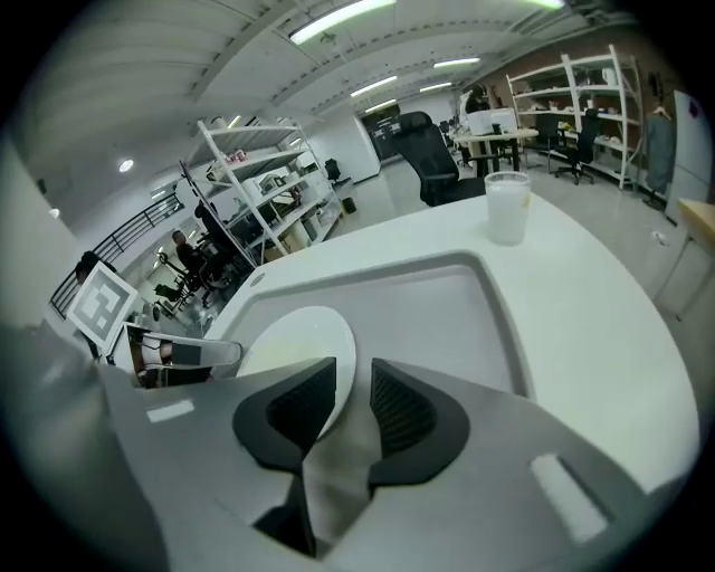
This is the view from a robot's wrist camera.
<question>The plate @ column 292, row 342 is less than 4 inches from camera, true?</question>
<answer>no</answer>
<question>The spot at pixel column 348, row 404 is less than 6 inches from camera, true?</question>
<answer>yes</answer>
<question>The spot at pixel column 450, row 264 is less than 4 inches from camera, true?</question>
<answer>no</answer>
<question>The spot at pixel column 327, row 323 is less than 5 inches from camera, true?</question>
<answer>no</answer>
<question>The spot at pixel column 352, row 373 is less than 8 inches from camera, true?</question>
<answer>yes</answer>
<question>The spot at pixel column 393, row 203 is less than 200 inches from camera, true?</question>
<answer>yes</answer>
